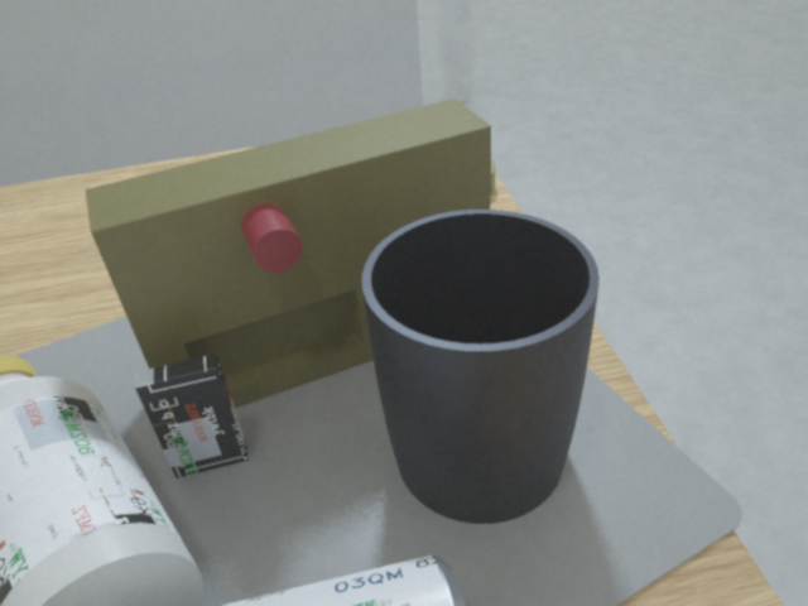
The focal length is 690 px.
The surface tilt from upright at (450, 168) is 0 deg.
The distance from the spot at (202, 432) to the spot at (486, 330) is 14 cm.
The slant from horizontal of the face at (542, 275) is 89 deg.
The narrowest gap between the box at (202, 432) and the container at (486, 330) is 7 cm.
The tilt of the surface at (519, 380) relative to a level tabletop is 90 deg.
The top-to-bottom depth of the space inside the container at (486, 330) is 10 cm.
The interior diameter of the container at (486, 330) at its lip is 8 cm.
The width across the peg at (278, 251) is 2 cm.
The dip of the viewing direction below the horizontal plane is 39 deg.
